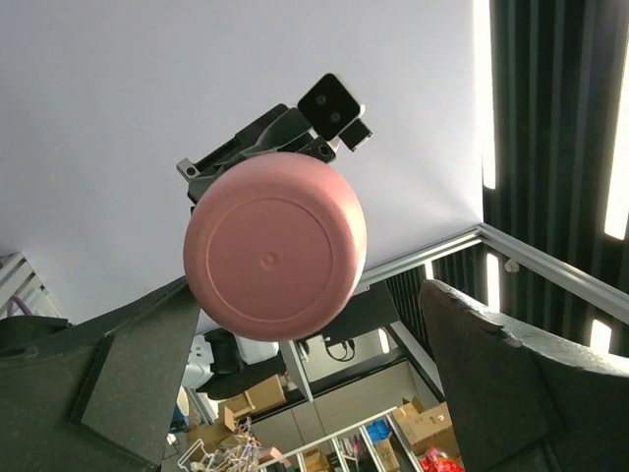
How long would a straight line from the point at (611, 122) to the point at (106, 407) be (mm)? roughly 2496 mm
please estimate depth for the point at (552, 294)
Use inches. roughly 109 in
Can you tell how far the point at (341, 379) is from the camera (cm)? roughly 480 cm
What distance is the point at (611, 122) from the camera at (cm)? roughly 193 cm
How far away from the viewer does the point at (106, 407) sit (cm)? roughly 8 cm
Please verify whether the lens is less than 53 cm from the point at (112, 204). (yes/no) no
